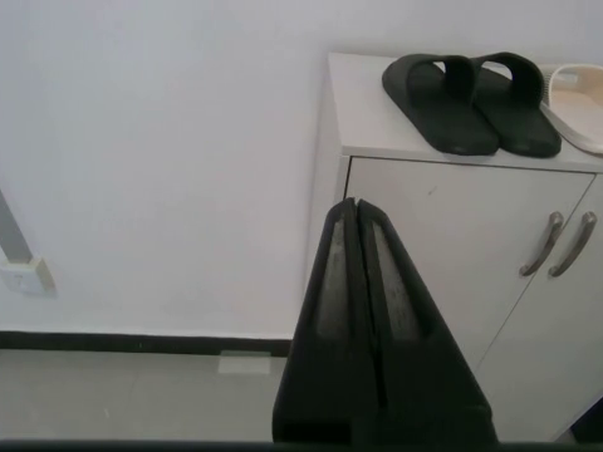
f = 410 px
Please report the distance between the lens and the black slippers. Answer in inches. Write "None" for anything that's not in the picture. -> 10.9 inches
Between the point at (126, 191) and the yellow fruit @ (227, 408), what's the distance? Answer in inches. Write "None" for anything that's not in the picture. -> None
